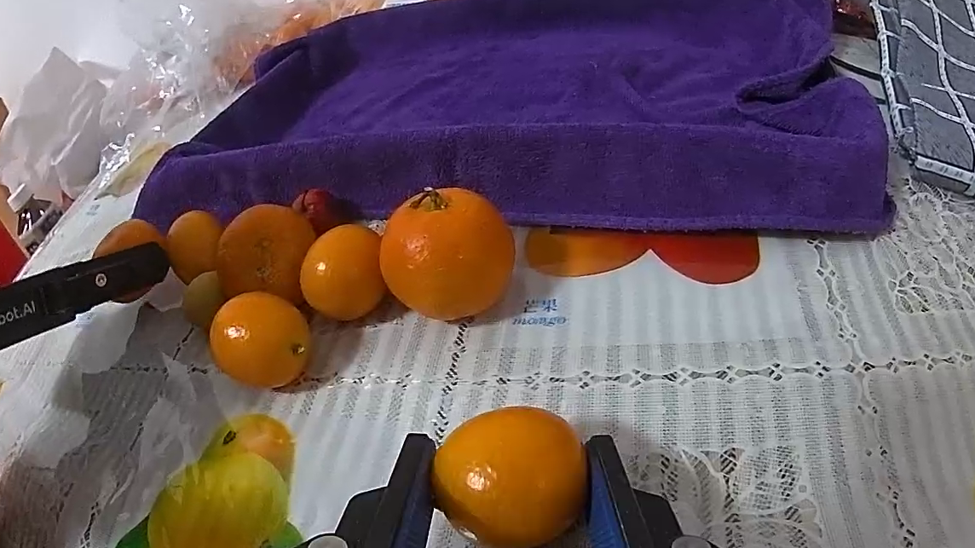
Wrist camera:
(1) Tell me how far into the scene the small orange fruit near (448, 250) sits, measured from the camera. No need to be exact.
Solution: The camera is 15 cm from the small orange fruit near (448, 250).
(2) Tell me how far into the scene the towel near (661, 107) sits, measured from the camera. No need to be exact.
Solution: The camera is 22 cm from the towel near (661, 107).
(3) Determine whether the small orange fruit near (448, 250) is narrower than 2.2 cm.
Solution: Nope.
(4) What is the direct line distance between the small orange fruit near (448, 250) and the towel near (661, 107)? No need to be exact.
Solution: Looks like 14 cm.
